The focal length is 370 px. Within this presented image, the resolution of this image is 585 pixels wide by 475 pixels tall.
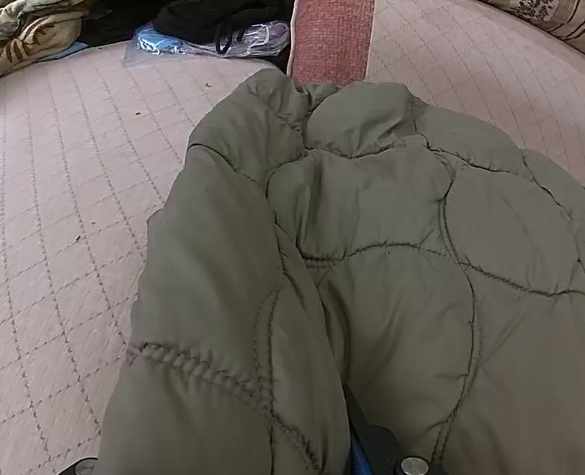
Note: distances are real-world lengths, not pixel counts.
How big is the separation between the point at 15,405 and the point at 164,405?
0.166m

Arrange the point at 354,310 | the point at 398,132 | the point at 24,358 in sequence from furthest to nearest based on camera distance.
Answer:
the point at 398,132
the point at 24,358
the point at 354,310

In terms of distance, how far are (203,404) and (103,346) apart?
0.154 meters

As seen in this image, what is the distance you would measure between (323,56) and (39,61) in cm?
45.5

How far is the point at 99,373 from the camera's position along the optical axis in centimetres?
18.5

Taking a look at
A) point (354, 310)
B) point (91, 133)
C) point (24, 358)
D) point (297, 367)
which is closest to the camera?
point (297, 367)

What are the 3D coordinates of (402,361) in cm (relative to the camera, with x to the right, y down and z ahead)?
(4.7, 5.0, 14.5)

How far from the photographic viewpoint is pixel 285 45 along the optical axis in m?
0.517

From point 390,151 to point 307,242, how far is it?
0.284ft

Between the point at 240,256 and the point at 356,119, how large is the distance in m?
0.154

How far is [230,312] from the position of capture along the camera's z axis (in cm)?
9.8

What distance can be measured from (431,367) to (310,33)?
18.68 inches

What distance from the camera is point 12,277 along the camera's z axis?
8.52 inches

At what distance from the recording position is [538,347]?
150mm

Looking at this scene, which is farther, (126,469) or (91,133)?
(91,133)

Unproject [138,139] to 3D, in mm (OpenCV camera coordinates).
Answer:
(-153, -105, 348)

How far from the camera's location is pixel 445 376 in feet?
0.468

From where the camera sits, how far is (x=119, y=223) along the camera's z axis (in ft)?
0.877

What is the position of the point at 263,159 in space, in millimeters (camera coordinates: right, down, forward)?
(-13, -38, 179)

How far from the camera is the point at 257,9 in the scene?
1.668ft

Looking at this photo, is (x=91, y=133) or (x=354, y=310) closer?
(x=354, y=310)

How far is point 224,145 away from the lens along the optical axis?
0.164 meters
